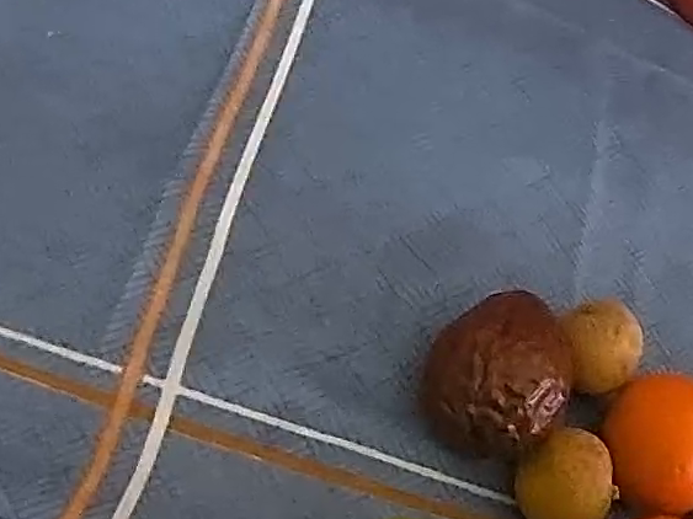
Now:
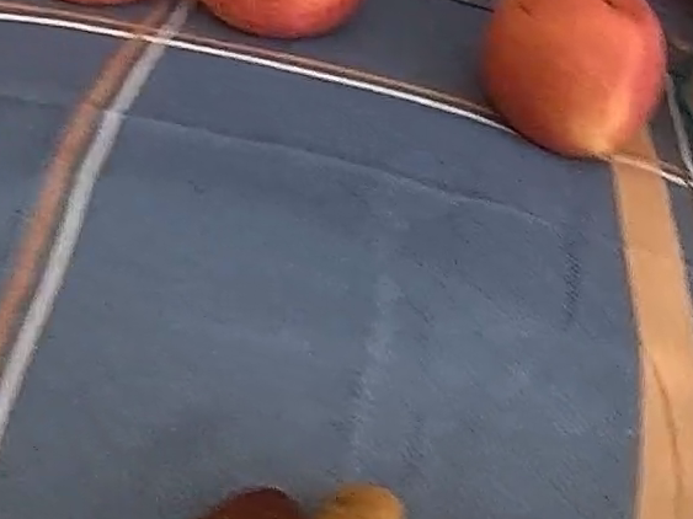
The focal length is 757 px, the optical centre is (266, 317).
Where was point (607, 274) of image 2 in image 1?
out of view
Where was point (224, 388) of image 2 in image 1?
[462, 200]
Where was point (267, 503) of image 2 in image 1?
[530, 304]
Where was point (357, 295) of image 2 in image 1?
[574, 135]
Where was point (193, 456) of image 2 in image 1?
[437, 262]
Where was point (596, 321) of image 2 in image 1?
out of view
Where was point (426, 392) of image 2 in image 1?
[638, 232]
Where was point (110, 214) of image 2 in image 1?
[335, 28]
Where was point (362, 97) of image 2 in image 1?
out of view
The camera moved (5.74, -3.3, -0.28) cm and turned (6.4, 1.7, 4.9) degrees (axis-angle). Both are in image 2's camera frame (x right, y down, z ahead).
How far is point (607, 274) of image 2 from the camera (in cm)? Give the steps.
In image 1: out of view, so can't triangulate
Estimated depth ≈ 24.3 cm
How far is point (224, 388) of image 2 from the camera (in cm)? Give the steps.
In image 1: (462, 200)
Lens distortion: small
Corrected for the turn = (462, 200) rotated by (-6.4, -1.7, -4.9) degrees = (429, 271)
Parallax in x = 429 - 224 = 205 px
Pixels from centre = 429 - 266 = 163 px
Depth = (focal length * move right - pixels from centre * move ahead) / parallax = (757 * 5.74 - 163 * (-0.28)) / 205 = (4345.18 - (-45.64)) / 205 = 4390.82 / 205 = 21.4 cm
